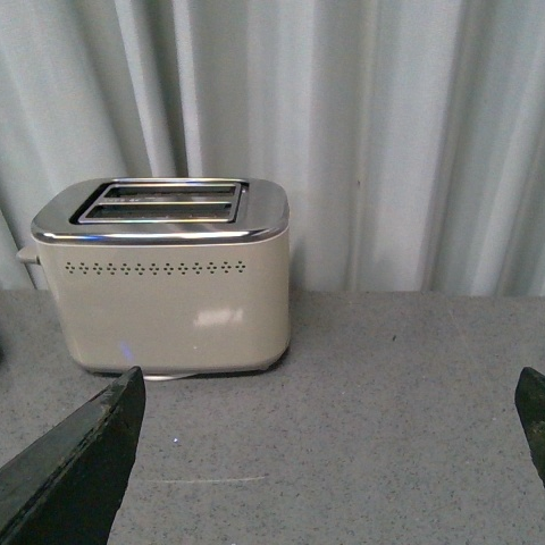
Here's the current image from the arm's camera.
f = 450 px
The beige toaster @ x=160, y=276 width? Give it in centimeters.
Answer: ~23.5 centimetres
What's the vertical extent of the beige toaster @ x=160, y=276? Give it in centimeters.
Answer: ~18.8 centimetres
